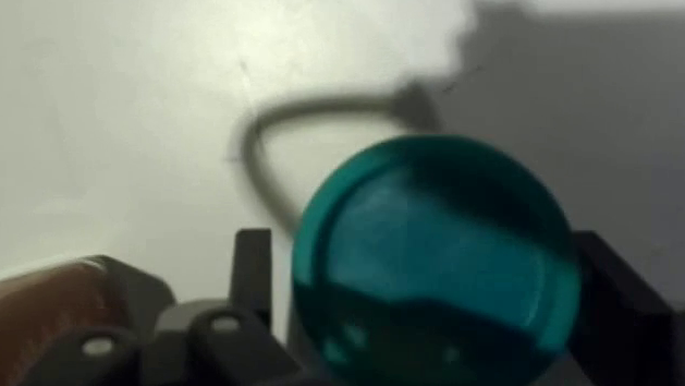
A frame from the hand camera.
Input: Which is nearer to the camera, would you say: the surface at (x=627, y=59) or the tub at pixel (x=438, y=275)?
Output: The tub at pixel (x=438, y=275)
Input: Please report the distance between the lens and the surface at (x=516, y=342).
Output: ~14.5 cm
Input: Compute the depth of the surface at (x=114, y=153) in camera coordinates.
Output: ~20.4 cm
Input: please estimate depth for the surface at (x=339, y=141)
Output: ~19.7 cm
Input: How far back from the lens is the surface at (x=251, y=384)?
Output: ~10.4 cm
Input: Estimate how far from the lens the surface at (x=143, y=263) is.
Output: ~20.8 cm
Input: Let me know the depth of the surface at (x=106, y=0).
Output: ~19.8 cm
